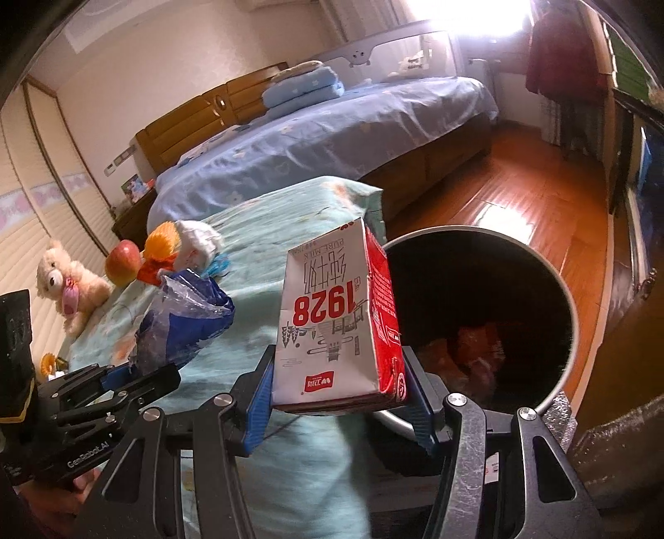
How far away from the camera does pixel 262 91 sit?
1930 millimetres

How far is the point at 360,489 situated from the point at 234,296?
18.3 cm

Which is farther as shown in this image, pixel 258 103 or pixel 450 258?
pixel 258 103

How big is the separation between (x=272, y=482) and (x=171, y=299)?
4.80 inches

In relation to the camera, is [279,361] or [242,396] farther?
[279,361]

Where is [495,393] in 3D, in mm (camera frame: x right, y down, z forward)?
(154, 106, 198)

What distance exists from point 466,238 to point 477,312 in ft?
0.303

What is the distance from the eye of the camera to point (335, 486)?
110mm

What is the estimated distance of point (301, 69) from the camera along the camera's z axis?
121.0cm

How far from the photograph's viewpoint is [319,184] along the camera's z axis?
34.1cm

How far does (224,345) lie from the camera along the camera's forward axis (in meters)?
0.192

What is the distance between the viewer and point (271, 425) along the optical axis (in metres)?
0.130

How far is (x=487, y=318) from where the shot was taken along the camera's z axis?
258 mm

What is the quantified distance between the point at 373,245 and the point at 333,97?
1.696m

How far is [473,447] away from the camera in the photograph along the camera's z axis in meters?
0.051

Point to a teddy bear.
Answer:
(71,282)

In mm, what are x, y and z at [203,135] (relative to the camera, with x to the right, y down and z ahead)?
(-1216, -1359, 1814)

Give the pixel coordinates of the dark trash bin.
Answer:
[560,298]

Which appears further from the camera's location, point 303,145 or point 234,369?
point 303,145
